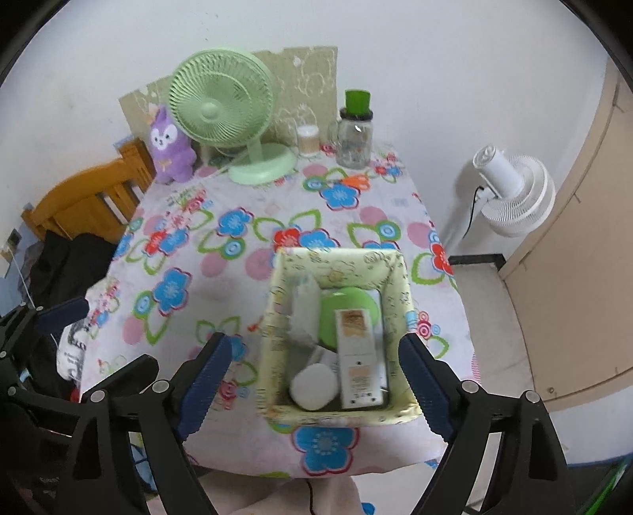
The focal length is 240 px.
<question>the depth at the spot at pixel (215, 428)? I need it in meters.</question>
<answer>0.265 m</answer>
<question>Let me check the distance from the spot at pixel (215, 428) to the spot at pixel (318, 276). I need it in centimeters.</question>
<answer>26.0 cm</answer>
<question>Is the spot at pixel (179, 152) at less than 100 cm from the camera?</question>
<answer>yes</answer>
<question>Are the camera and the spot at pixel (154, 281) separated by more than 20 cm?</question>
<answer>yes</answer>
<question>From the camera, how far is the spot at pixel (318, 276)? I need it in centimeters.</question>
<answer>32.7 cm</answer>
